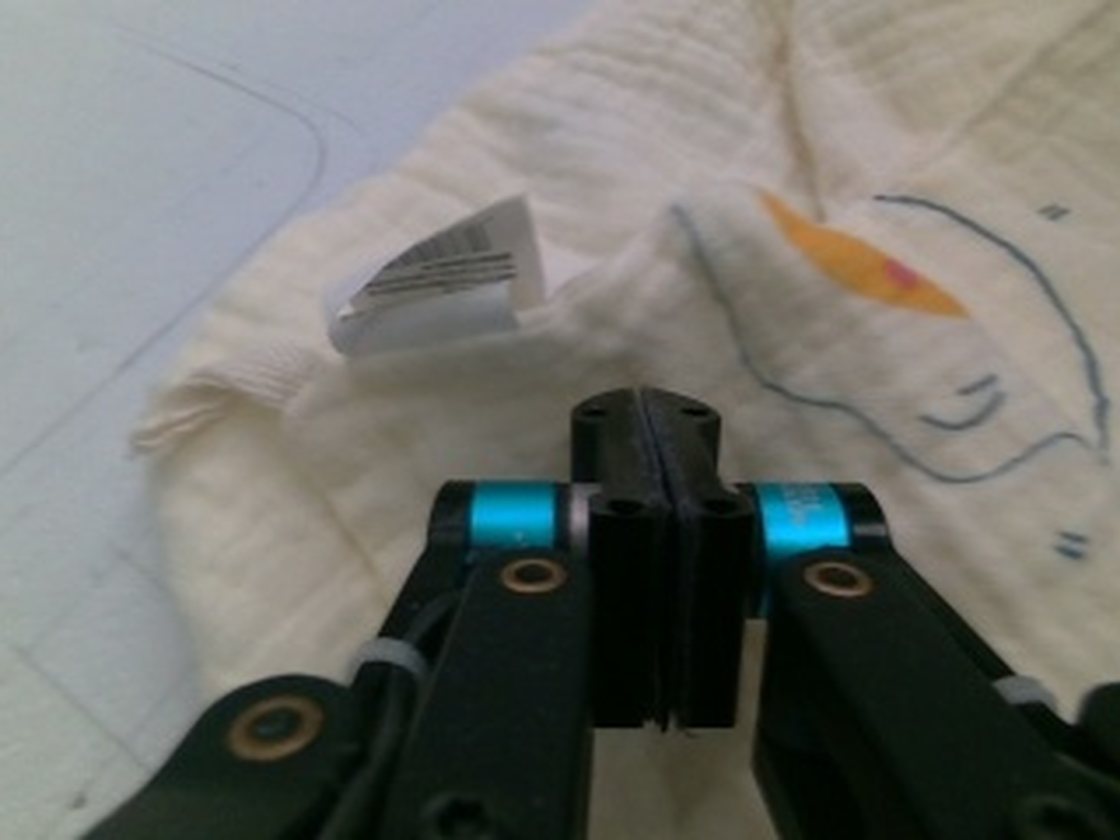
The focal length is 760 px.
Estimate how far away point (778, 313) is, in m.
0.113
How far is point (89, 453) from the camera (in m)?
0.139
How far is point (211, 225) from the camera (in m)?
0.171
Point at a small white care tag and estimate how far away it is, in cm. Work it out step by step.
Position in the image: (446, 292)
Endpoints: (417, 247), (460, 335)
Size in the image = sqrt((460 - 417)**2 + (335 - 247)**2) = 98 px
Actual size ~ 1.5 cm
Distance = focal length * actual size / size in the image = 760 * 1.5 / 98 = 11.6 cm
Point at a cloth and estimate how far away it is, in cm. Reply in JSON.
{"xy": [866, 194], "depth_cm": 13.9}
